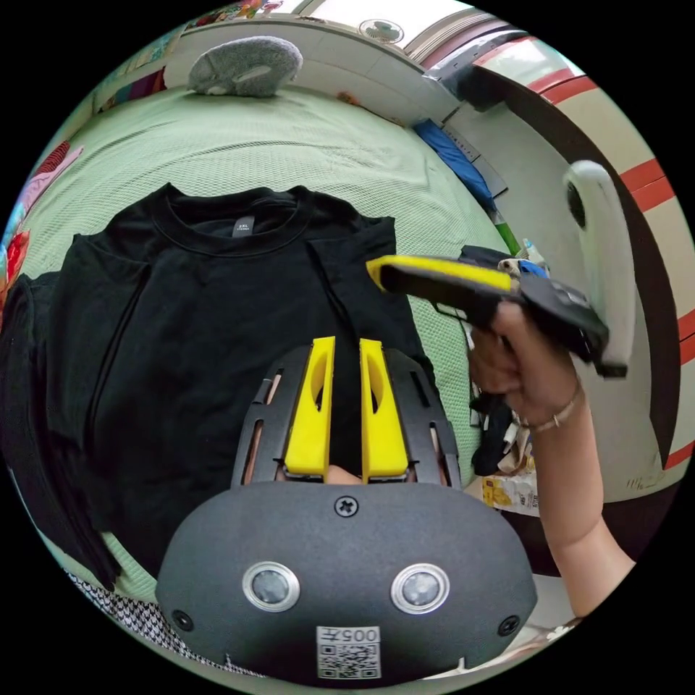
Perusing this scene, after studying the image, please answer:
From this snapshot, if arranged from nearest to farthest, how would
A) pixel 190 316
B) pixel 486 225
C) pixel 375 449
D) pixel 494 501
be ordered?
pixel 375 449
pixel 190 316
pixel 486 225
pixel 494 501

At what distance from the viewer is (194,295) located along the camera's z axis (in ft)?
0.54

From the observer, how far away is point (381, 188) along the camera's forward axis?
1.198 feet

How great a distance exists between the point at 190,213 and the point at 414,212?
451 mm

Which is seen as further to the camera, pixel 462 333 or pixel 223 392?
pixel 462 333

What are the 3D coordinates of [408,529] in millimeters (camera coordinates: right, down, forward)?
(16, 48, 40)

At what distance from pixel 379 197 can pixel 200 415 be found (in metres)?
0.48

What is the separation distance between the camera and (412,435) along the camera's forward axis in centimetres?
7.2

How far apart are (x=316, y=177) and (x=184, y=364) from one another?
37.1 centimetres

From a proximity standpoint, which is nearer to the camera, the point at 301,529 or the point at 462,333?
the point at 301,529

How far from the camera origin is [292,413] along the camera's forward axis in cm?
7.8

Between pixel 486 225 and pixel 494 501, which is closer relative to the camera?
pixel 486 225

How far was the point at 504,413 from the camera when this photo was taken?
28.3cm

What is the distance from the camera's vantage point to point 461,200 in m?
0.64

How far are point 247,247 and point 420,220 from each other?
40.1cm

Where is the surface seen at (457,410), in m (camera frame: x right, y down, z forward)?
(0.188, 0.104, 0.317)

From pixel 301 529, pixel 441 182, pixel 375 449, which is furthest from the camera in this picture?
pixel 441 182

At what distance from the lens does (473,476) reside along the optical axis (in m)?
0.32

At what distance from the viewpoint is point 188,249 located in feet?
0.56

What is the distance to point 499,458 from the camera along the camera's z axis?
288 millimetres

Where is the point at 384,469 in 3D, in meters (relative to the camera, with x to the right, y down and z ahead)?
(0.012, 0.040, 0.062)

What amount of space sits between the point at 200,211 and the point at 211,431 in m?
0.25
